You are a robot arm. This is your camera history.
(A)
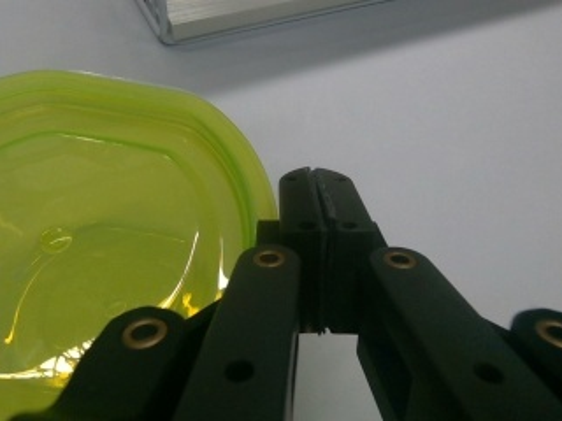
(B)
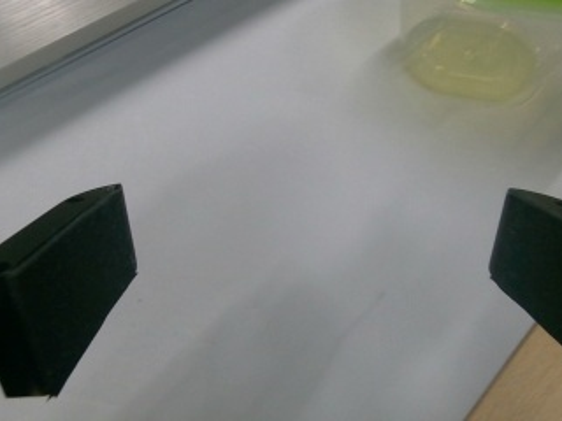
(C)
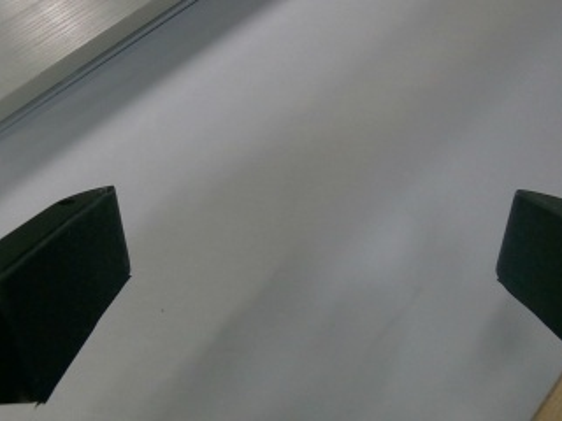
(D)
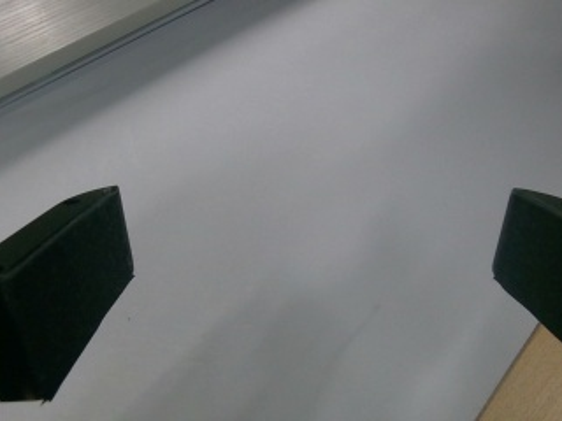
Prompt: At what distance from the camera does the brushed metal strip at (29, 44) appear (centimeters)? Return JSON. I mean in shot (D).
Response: {"result_cm": 20.5}

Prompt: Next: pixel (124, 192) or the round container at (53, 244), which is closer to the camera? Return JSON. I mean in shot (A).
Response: {"result": "round container at (53, 244)"}

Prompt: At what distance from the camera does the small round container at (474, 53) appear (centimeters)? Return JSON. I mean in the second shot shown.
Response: {"result_cm": 21.1}

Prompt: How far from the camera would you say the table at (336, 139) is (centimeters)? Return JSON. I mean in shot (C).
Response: {"result_cm": 16.7}

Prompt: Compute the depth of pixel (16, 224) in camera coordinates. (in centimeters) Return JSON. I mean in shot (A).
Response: {"result_cm": 14.1}

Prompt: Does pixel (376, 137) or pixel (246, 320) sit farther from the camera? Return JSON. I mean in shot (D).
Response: {"result": "pixel (376, 137)"}

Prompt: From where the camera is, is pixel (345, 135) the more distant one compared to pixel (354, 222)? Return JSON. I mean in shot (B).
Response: {"result": true}

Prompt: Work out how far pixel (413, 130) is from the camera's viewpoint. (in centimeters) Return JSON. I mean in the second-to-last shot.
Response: {"result_cm": 16.3}

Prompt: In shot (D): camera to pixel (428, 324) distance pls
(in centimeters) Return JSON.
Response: {"result_cm": 13.7}

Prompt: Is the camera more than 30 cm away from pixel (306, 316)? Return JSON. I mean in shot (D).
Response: {"result": false}

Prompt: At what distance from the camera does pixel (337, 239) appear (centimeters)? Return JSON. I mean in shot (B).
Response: {"result_cm": 15.5}

